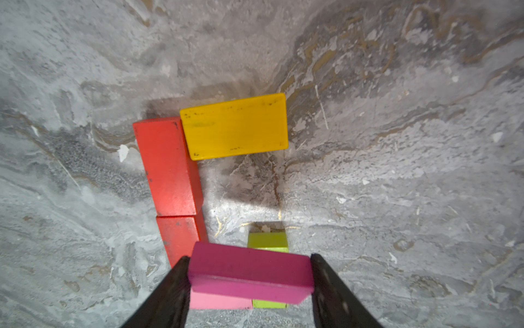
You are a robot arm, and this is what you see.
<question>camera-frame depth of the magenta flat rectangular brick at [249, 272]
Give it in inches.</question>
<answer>approx. 3 in</answer>
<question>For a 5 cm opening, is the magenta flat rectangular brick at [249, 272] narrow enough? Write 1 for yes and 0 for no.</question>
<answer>1</answer>
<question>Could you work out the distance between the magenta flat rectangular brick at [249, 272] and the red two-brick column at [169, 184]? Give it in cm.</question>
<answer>approx. 7 cm</answer>
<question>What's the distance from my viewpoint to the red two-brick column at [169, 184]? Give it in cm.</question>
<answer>approx. 12 cm</answer>
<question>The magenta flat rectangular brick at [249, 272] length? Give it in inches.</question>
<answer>approx. 2 in</answer>
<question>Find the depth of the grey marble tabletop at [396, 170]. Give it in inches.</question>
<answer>approx. 5 in</answer>
